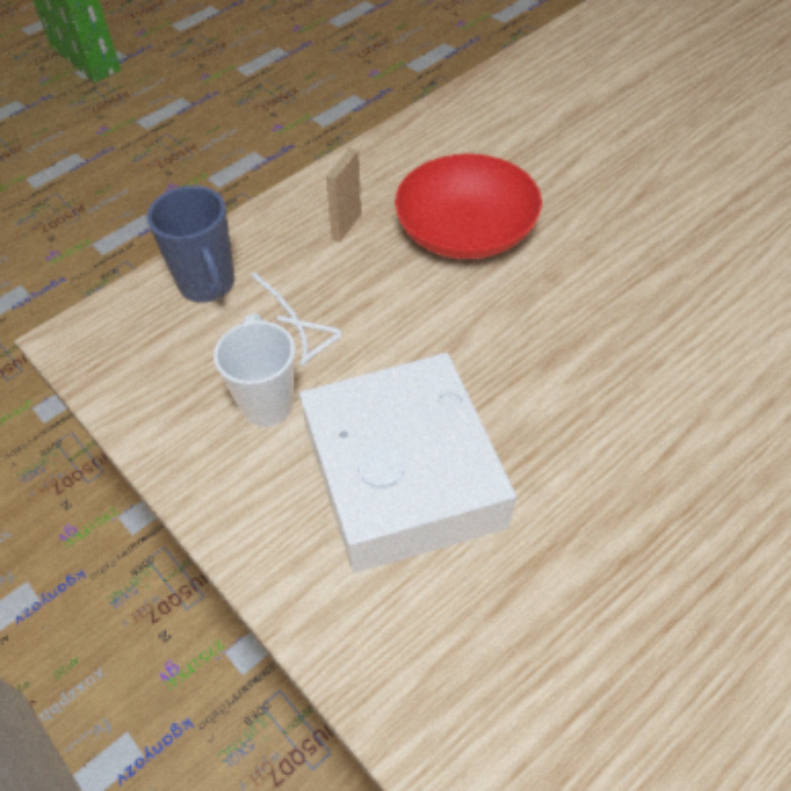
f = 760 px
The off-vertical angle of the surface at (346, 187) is 0°.
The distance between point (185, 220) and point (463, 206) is 326 mm.
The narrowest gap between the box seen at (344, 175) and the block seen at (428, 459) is 242 mm.
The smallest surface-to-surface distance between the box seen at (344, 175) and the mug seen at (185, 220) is 115 mm.
